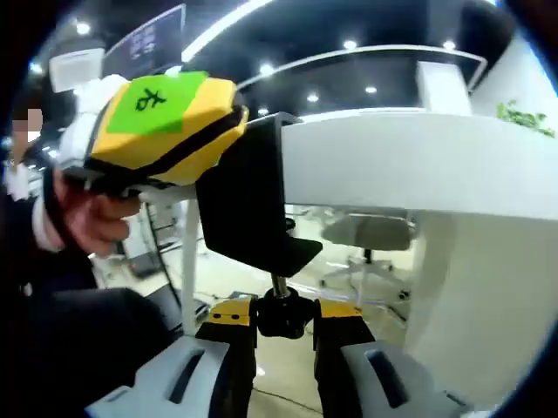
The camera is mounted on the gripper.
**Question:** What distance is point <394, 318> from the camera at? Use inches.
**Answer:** 28.3 in.

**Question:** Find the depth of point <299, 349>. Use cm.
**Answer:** 63.2 cm.

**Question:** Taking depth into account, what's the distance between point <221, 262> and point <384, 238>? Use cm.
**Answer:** 135.0 cm.

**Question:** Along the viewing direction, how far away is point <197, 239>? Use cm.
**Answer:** 59.9 cm.

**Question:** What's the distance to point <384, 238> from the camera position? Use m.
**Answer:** 0.777 m.

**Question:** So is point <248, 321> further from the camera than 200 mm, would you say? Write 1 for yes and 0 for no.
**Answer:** 0

